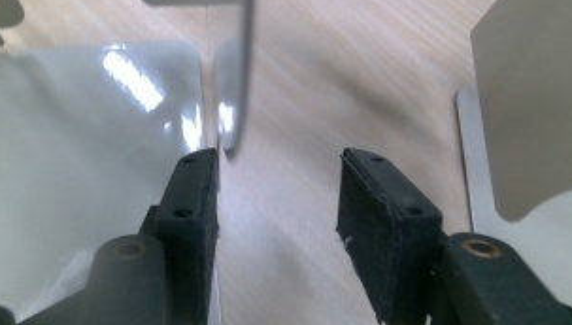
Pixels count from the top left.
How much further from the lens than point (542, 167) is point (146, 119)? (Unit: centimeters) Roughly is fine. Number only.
3
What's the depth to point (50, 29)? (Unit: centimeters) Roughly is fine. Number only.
16
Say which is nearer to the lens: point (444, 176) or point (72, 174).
point (72, 174)
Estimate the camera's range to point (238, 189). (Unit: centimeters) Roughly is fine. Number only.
15
